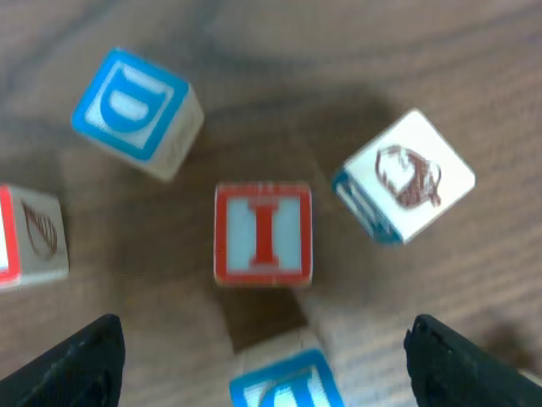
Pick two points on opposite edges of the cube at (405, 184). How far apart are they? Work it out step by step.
Physical size ≈ 3.0 cm
Edges: (370, 142), (434, 218)
Size in the image = √((434 - 370)² + (218 - 142)²) = 99 px
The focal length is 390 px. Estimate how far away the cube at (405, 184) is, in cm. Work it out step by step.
Distance = focal length · physical size / size in the image = 390 · 3.0 / 99 = 11.8 cm
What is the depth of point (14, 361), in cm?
14.1
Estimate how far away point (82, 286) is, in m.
0.144
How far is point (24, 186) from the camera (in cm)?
14.9
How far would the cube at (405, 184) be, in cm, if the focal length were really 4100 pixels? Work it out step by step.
Distance = focal length · physical size / size in the image = 4100 · 3.0 / 99 = 124.2 cm
